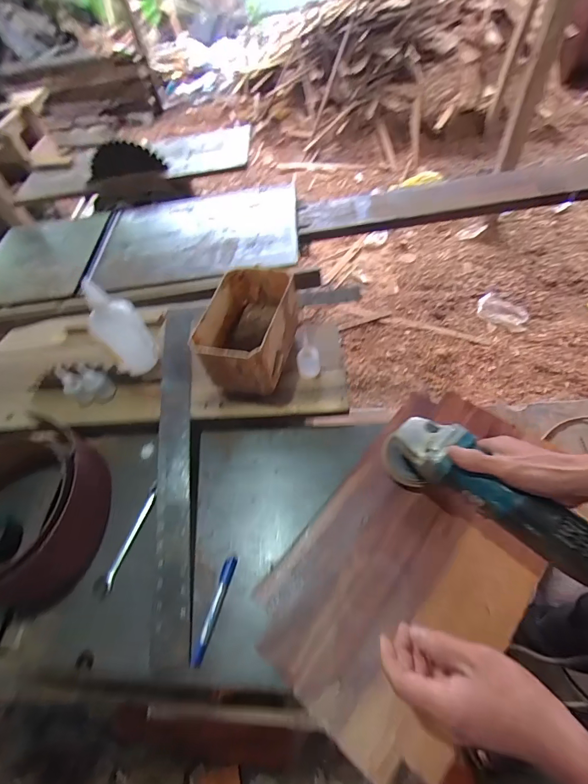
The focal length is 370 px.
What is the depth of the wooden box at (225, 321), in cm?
62.1
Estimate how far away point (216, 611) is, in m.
0.49
